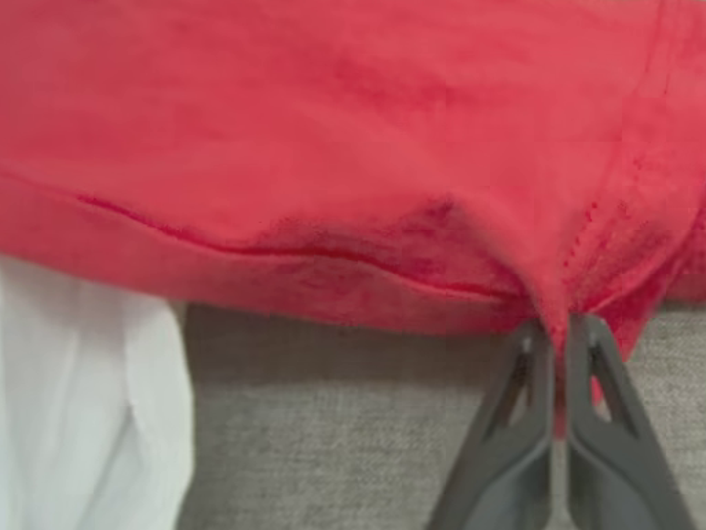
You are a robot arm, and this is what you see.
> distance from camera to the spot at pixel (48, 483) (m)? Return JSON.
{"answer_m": 0.119}
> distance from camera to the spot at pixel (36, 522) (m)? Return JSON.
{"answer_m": 0.114}
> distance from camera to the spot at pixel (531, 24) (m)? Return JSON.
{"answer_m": 0.152}
